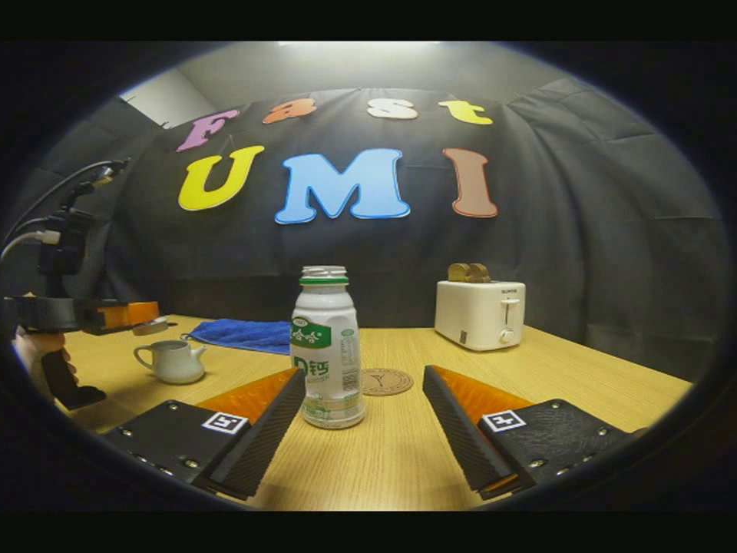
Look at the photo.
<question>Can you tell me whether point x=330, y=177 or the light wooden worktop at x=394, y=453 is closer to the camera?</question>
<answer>The light wooden worktop at x=394, y=453</answer>
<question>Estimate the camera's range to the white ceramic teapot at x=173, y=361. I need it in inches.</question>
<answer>7.9 in</answer>
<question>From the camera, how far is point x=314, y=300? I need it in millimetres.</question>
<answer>175 mm</answer>
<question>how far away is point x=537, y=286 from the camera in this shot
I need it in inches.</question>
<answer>22.4 in</answer>
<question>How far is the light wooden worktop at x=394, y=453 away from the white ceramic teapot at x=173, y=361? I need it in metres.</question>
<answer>0.298 m</answer>
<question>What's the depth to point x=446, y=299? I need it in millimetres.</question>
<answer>511 mm</answer>
